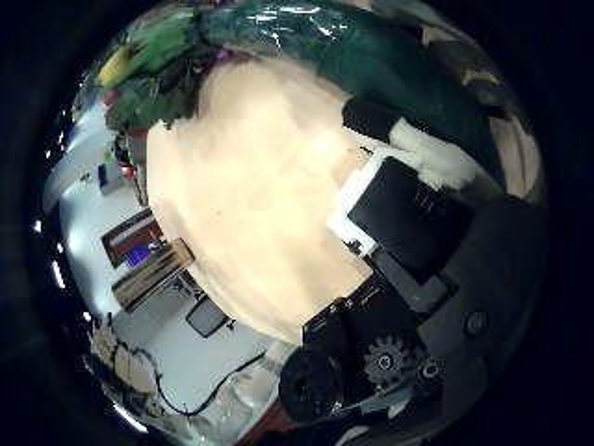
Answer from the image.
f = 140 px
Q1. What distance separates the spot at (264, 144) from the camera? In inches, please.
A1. 4.2 in

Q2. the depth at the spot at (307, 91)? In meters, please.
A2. 0.074 m

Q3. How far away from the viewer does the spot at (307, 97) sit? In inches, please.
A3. 3.0 in

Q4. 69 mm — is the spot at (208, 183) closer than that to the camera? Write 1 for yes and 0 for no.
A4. 0

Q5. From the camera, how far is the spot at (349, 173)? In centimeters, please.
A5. 8.9 cm

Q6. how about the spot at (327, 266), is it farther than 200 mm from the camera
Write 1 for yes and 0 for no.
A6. 0

